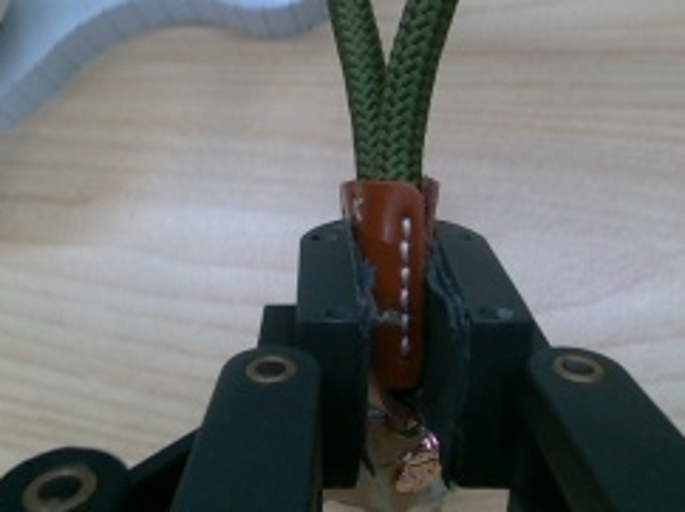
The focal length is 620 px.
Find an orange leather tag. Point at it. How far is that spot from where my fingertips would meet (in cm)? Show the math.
Where the fingertips would meet: at (386, 275), depth ≈ 11.2 cm
Orange leather tag: at (386, 205), depth ≈ 8.8 cm
Ahead = object depth - fingertip depth = 8.8 - 11.2 = -2.4 cm
Right of the fingertips ≈ -0.2 cm
Down from the fingertips ≈ -1.2 cm
Total distance = sqrt(ahead^2 + right^2 + down^2) = sqrt((-2.4)^2 + (-0.2)^2 + (-1.2)^2) = 2.7 cm
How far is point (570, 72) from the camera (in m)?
0.199
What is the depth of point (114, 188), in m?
0.211
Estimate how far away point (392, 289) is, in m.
0.089
